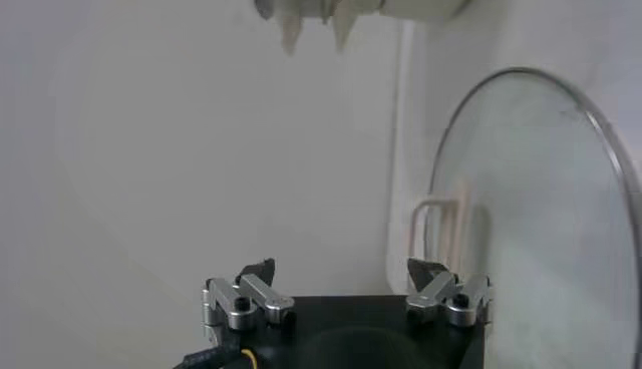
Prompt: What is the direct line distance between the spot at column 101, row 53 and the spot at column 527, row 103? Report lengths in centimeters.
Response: 73.0 centimeters

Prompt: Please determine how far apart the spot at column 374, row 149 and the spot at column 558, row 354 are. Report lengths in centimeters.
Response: 51.7 centimeters

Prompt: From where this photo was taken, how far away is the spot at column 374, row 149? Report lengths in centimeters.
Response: 68.1 centimeters

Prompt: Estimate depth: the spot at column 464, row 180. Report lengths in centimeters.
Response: 33.4 centimeters

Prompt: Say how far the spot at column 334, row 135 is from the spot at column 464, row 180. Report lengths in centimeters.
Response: 37.6 centimeters

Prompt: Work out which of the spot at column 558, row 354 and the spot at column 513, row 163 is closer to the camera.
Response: The spot at column 558, row 354

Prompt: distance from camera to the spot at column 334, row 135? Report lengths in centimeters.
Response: 67.7 centimeters

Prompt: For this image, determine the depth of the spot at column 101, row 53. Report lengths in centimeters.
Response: 63.8 centimeters

